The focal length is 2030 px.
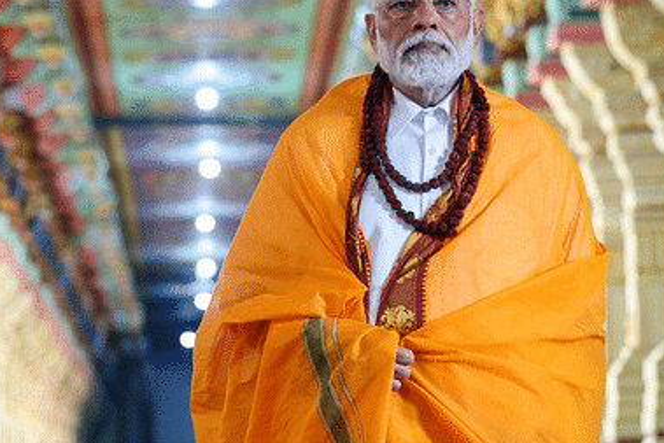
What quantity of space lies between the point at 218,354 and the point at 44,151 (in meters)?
17.0

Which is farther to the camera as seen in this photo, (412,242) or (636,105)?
(636,105)

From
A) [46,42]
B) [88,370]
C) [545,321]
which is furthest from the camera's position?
[88,370]

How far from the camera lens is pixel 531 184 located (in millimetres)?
4124

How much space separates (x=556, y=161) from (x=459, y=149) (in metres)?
0.22

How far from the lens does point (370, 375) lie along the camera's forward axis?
3806 millimetres

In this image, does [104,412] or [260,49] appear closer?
[260,49]

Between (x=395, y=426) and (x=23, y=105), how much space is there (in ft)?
48.3

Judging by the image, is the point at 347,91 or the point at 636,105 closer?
the point at 347,91

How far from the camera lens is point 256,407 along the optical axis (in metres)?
3.98

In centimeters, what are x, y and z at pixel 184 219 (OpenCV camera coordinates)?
(-198, -2, 2746)

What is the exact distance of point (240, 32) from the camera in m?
18.7

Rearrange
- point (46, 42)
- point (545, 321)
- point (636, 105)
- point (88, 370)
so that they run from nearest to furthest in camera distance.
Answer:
point (545, 321) → point (636, 105) → point (46, 42) → point (88, 370)

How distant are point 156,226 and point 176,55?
8.64 meters

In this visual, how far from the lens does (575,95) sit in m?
11.7

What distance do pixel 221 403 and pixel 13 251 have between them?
17.6m

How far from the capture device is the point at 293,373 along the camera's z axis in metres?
3.96

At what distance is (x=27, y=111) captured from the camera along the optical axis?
60.3ft

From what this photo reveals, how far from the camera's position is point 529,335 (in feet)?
12.8

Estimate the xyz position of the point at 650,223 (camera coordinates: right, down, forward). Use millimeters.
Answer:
(1695, 9, 10746)

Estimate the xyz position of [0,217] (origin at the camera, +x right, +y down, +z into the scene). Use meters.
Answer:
(-3.28, -0.03, 20.28)

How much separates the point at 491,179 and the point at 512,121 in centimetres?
19

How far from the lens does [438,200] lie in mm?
4056
